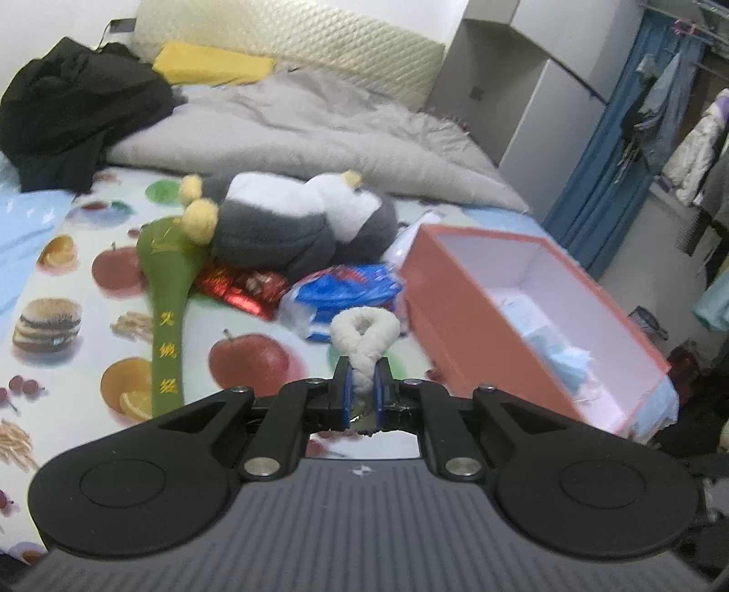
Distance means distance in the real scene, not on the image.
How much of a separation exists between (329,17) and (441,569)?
2.087 m

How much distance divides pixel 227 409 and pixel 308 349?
29.5cm

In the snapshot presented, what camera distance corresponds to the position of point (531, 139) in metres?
1.822

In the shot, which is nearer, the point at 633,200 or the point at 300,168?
the point at 300,168

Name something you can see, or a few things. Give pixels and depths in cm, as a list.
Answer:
- pink box (465, 319): 36.5 cm
- yellow pillow (210, 68): 127.4 cm
- green fabric mallet (166, 292): 31.9 cm
- grey duvet (296, 137): 70.6 cm
- red foil packet (242, 287): 39.6 cm
- blue snack bag (346, 292): 40.1 cm

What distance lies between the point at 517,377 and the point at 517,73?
2.155 meters

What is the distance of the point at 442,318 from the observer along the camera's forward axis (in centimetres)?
39.9

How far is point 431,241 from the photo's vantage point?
41.6 cm

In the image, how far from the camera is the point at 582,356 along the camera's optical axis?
1.133ft

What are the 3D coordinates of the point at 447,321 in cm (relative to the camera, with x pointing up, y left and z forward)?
(-4.2, -9.8, 39.2)

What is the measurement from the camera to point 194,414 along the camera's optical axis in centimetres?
7.9

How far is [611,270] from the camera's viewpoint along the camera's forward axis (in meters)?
2.026

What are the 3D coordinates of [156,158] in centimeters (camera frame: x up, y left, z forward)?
(24.7, 40.0, 53.8)

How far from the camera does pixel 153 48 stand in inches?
48.24

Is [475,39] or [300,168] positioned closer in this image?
[300,168]

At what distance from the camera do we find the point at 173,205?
49.4 cm

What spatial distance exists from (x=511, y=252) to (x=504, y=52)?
2.036m

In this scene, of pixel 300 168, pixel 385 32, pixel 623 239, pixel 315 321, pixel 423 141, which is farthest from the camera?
pixel 623 239
